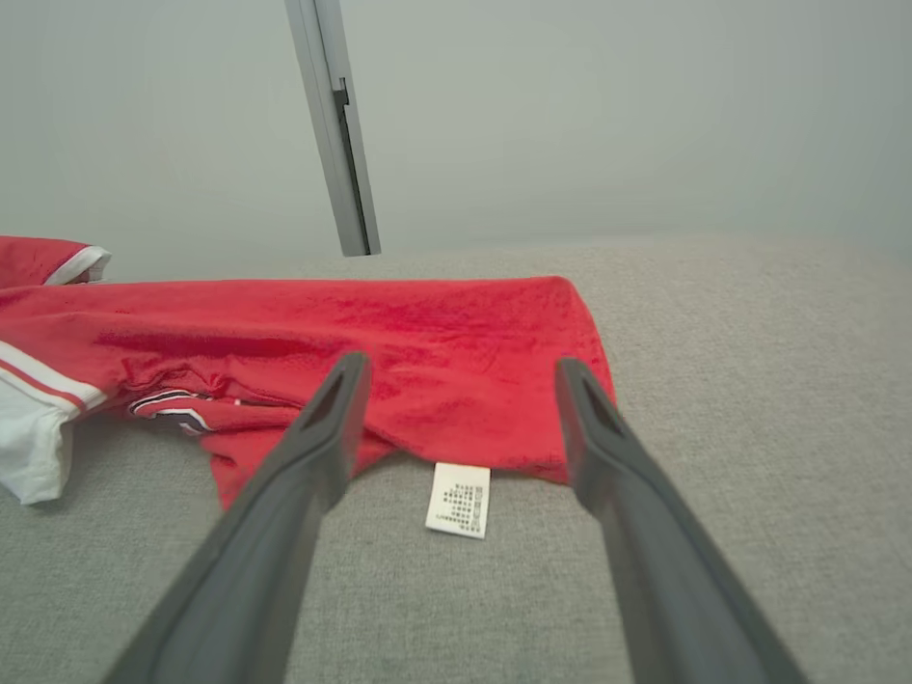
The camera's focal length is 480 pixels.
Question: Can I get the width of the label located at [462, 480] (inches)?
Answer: Approx. 1.0 in

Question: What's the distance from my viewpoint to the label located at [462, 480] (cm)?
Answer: Approx. 21.0 cm

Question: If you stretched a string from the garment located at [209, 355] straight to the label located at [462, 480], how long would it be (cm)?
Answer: Approx. 14.6 cm

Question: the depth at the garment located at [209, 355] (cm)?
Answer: Approx. 24.5 cm

